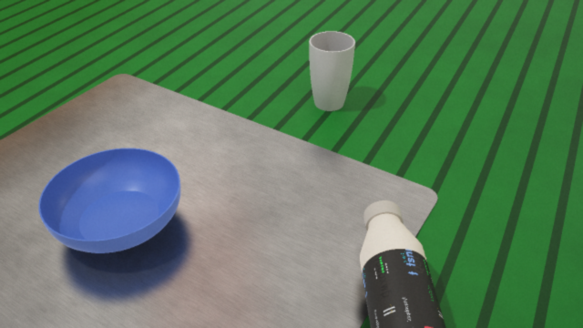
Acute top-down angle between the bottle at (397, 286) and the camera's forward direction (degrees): 1°
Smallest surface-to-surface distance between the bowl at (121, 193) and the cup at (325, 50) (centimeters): 19 cm
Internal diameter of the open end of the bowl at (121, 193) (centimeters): 11 cm
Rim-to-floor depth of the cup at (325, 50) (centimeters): 7 cm
